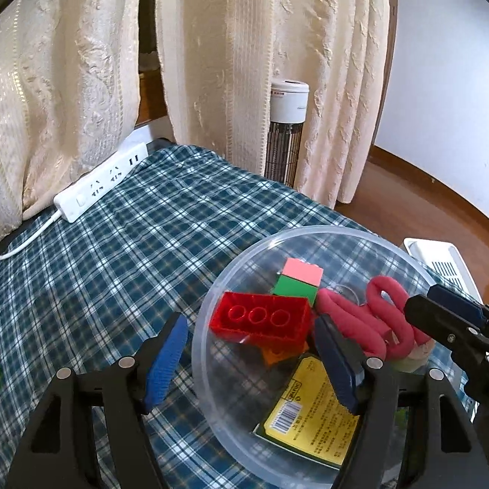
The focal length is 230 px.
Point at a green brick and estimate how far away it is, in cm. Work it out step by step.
Location: (290, 287)
Opposite edges: (276, 284), (315, 296)
Span in the image = sqrt((315 - 276)**2 + (296 - 284)**2) = 41 px
Physical span ~ 3.1 cm
Depth = focal length * physical span / span in the image = 230 * 3.1 / 41 = 17.4 cm
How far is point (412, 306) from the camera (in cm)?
11.1
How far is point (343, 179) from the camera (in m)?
1.291
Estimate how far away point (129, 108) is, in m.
0.261
